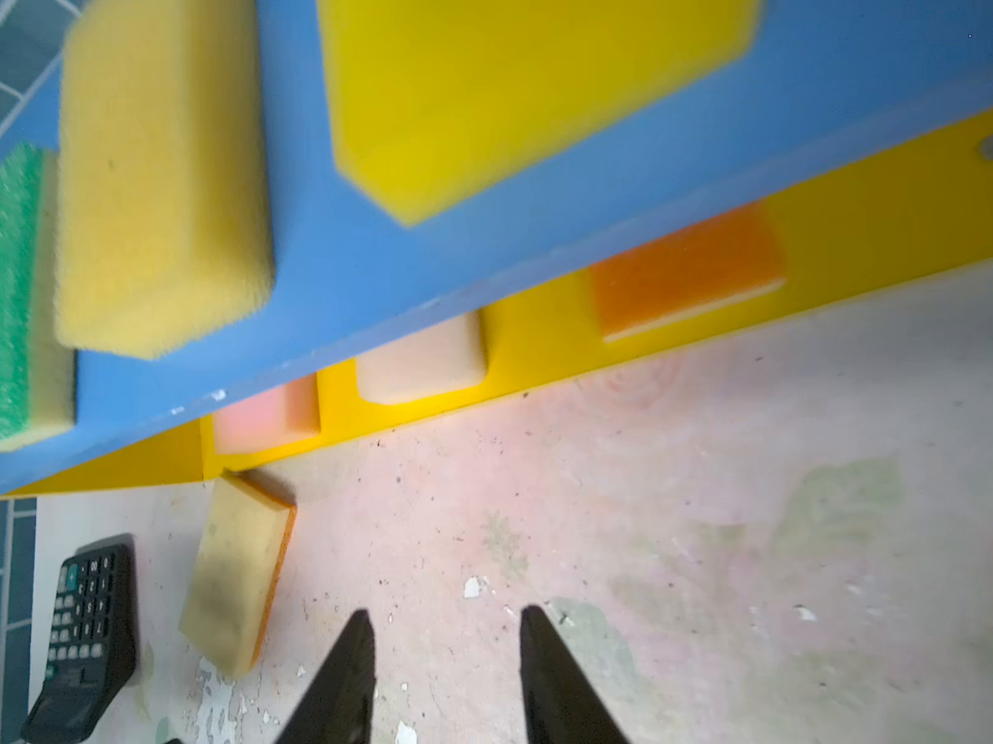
Since the bright yellow sponge at (163, 197) won't move, the blue board at (854, 75) must go to the left in the image to meet it.
The green sponge at (10, 385) sits, compared with the blue board at (854, 75), to the left in the photo.
the depth move for the blue board at (854, 75) to reach the green sponge at (10, 385), relative to the camera, is farther
the depth move for the green sponge at (10, 385) to reach the bright yellow sponge at (163, 197), relative to the camera, is closer
In image terms, the vertical direction the blue board at (854, 75) must move to reach the green sponge at (10, 385) is down.
